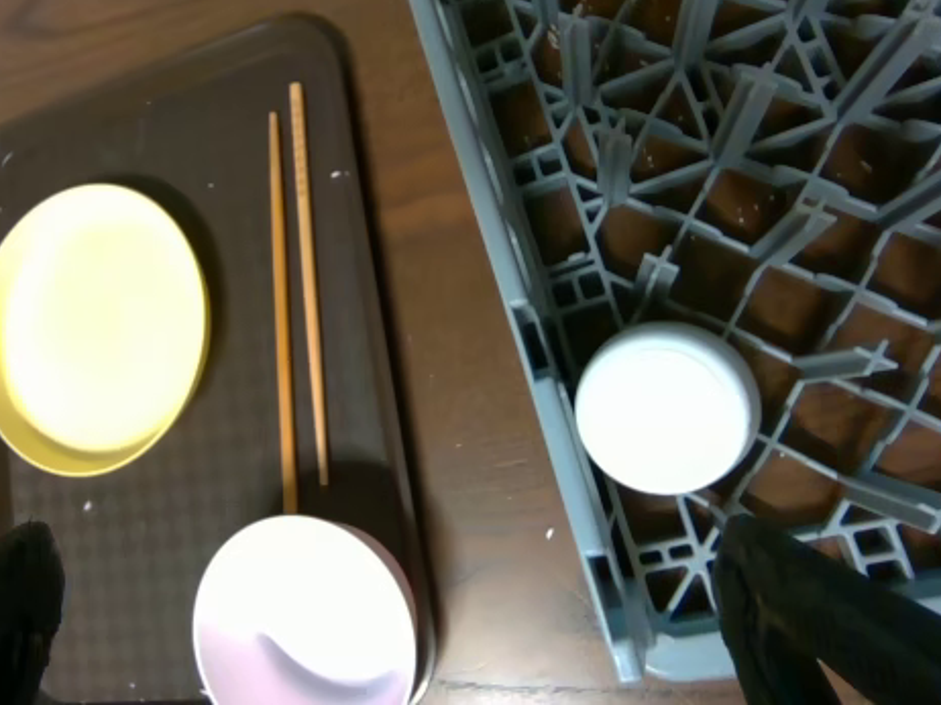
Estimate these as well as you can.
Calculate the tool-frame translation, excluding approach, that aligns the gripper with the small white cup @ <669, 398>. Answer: Right 0.099 meters, down 0.042 meters
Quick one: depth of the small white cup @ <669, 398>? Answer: 0.225 meters
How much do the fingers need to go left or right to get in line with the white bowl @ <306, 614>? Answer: Left 0.039 meters
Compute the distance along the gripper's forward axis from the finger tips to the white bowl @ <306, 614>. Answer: 0.194 meters
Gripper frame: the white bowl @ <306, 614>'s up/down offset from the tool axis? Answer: Down 0.219 meters
